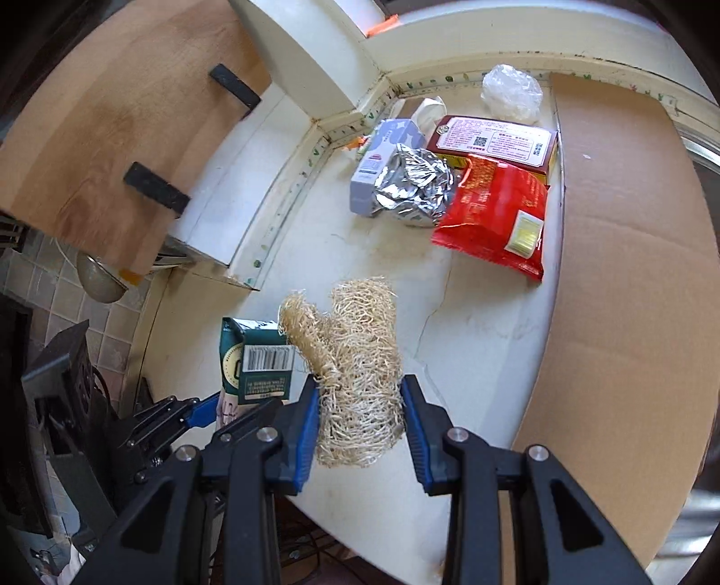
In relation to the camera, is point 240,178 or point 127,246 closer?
point 127,246

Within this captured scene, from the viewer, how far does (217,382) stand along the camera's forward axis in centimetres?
32.7

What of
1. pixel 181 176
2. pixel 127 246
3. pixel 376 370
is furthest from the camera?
pixel 181 176

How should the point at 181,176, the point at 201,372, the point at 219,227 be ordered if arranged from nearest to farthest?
the point at 181,176
the point at 219,227
the point at 201,372

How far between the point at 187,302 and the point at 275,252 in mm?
291

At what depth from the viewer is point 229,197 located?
31.1 centimetres

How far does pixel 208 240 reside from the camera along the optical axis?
0.302 m

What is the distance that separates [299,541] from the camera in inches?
18.13

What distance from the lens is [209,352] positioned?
366 mm

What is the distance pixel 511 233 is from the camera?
153mm

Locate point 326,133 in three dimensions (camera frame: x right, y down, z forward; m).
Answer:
(-0.052, -0.250, 0.380)

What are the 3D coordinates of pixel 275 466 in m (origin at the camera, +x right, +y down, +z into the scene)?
(-0.024, 0.048, 0.063)

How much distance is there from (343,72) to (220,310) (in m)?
0.390

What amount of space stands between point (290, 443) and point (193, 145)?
30.1 centimetres

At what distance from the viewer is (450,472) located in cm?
6.1

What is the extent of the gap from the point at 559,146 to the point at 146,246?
0.410 metres

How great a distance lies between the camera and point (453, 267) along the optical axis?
0.675 feet

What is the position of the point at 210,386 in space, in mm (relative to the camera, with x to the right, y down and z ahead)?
(-213, 131, 335)

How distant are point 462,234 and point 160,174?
27.7 cm

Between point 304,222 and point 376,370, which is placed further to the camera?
point 304,222

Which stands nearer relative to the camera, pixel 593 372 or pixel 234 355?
pixel 593 372

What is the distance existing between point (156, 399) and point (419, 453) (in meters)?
0.639

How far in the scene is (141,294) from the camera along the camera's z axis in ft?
1.959
